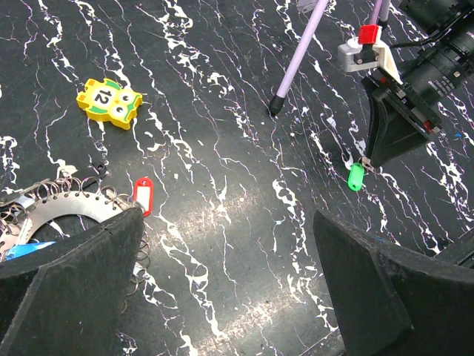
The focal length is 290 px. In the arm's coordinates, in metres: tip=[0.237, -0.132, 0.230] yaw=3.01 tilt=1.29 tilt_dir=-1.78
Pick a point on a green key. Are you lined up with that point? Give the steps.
Green key: pixel (356, 176)
Where the gripper would land if it went straight down: (181, 266)
Error right in the picture ≈ 0.255 m
Error up in the picture ≈ 0.141 m
Picture right, in the arm's axes = (cos(yaw), sin(yaw)) = (cos(3.01), sin(3.01)) = (-0.991, 0.131)
Picture up, in the arm's axes = (-sin(yaw), cos(yaw)) = (-0.131, -0.991)
Move = error right × picture right + error up × picture up = 0.255 × (-0.991, 0.131) + 0.141 × (-0.131, -0.991) = (-0.271, -0.106) m
New position = tip + move = (0.237, -0.132) + (-0.271, -0.106) = (-0.034, -0.238) m
Distance to move = √((-0.271)² + (-0.106)²) = 0.291 m
Lined up (within 0.02 m)? 0.291 ≥ 0.02, so no
